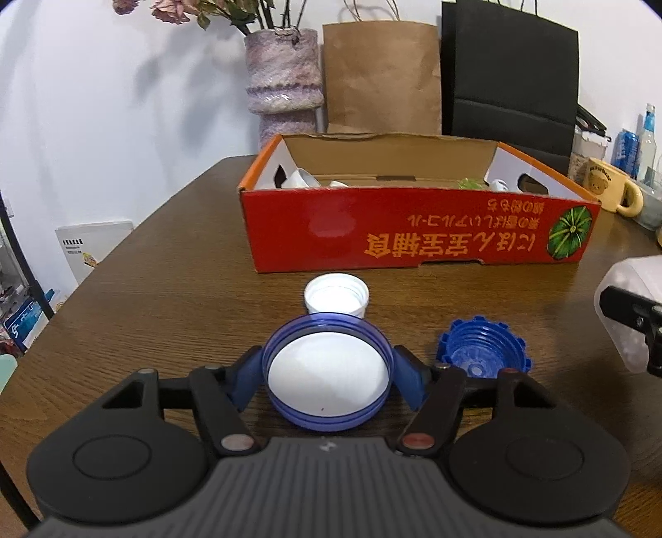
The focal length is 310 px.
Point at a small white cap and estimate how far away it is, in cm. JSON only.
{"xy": [336, 295], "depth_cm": 19.6}
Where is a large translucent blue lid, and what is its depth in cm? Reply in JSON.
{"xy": [327, 368], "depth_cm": 14.7}
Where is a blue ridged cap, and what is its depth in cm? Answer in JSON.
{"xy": [482, 352], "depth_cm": 16.0}
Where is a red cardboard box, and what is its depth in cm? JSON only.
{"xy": [413, 236], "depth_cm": 22.5}
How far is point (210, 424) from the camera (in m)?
0.065
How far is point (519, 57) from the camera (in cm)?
34.4
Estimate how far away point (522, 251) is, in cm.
23.7
